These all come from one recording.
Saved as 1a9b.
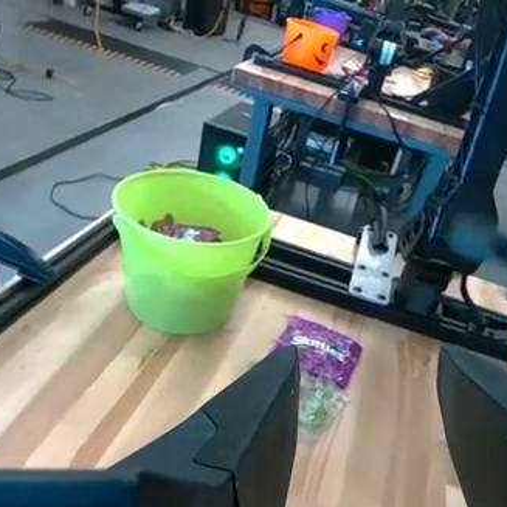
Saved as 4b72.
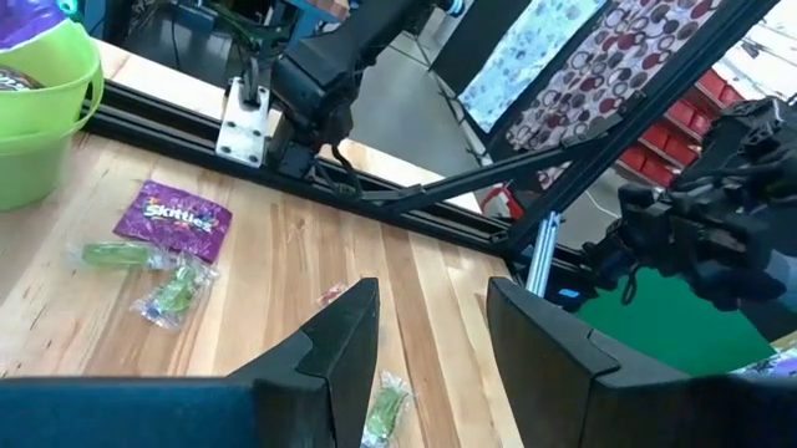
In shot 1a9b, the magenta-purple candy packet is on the right.
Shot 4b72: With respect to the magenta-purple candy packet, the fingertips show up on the right side of the frame.
